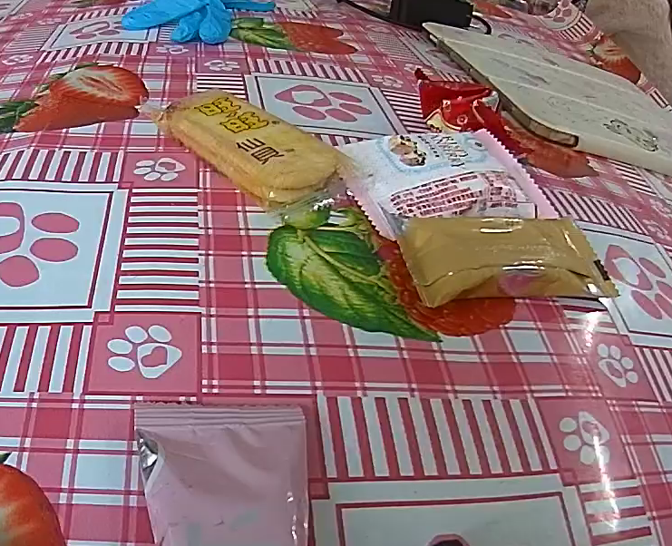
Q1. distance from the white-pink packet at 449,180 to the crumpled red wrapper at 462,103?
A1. ~6.9 cm

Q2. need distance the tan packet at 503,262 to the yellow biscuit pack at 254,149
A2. ~9.5 cm

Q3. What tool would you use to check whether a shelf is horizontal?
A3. A spirit level

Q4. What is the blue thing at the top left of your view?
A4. A blue disposable glove

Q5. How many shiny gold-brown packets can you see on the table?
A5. Just one

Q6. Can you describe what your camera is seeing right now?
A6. I see a table covered with a pink and white cloth patterned with strawberries, checks and paw prints. Several small wrapped packets in different colours are lying on it. Towards the back there is something blue that looks like a disposable glove, a black object and a pale flat board.

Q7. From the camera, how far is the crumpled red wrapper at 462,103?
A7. ~25.4 cm

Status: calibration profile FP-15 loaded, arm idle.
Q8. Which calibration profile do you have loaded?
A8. The loaded calibration profile is FP-15.

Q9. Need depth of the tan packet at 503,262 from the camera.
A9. ~17.7 cm

